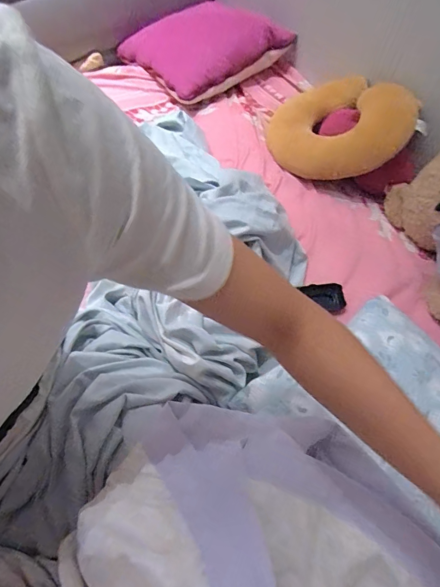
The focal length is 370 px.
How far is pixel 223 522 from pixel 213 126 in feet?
2.89

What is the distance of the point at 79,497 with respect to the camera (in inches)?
16.48

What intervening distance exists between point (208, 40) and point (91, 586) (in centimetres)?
115.2

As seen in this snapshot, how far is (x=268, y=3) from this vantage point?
3.727 feet

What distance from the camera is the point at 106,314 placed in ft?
1.75

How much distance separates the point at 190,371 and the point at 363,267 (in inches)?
18.14

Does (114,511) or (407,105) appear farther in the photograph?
(407,105)

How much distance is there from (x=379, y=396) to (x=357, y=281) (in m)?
0.49

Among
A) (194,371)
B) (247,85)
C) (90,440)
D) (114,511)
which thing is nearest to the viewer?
(114,511)

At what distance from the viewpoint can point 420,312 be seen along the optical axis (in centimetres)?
70.3

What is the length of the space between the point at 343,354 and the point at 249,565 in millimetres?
216

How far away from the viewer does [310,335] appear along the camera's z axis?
1.029 feet

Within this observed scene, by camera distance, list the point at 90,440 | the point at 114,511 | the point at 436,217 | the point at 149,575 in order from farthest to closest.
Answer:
the point at 436,217 → the point at 90,440 → the point at 114,511 → the point at 149,575

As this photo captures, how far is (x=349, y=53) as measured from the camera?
108.2cm

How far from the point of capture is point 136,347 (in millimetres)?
500

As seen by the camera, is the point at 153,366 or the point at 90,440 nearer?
the point at 90,440

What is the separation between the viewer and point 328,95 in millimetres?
893

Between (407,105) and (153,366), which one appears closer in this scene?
(153,366)

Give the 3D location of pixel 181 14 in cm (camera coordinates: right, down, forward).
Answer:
(-10.5, -74.7, 102.2)

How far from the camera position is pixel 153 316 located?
512mm

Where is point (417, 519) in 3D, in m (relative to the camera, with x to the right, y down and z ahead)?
(0.223, 0.257, 0.414)

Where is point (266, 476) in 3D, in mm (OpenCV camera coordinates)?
(51, 203, 400)

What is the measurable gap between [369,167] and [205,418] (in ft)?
2.11
